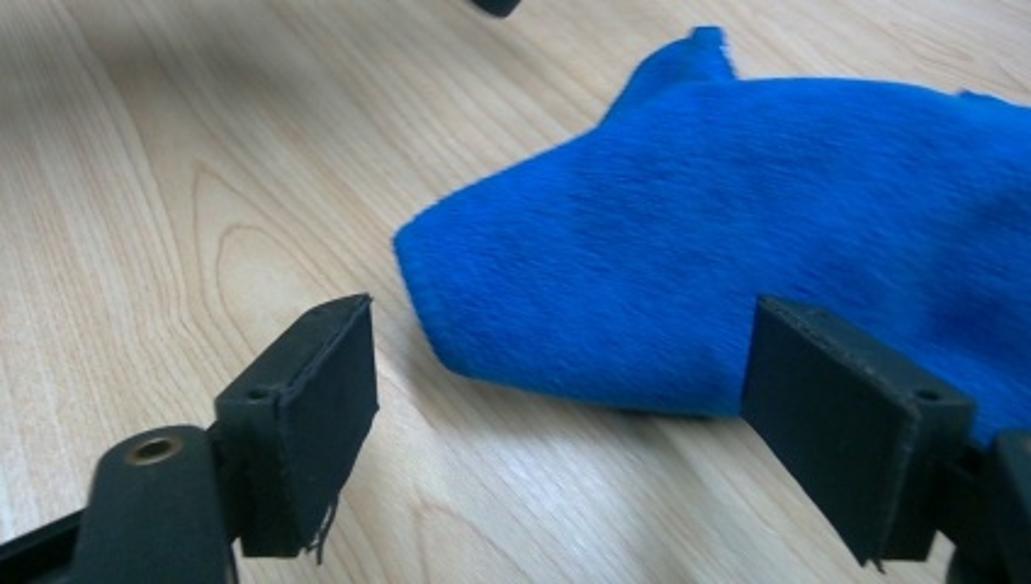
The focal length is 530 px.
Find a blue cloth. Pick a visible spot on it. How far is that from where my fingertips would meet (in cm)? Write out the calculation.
Where the fingertips would meet: at (556, 322), depth ≈ 11.2 cm
Blue cloth: at (827, 193), depth ≈ 11.2 cm
Ahead = object depth - fingertip depth = 11.2 - 11.2 = 0.0 cm
Right of the fingertips ≈ 5.8 cm
Down from the fingertips ≈ -2.7 cm
Distance = sqrt(ahead^2 + right^2 + down^2) = sqrt(0.0^2 + 5.8^2 + (-2.7)^2) = 6.4 cm
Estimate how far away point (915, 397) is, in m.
0.061
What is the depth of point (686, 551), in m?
0.113
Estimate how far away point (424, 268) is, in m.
0.117
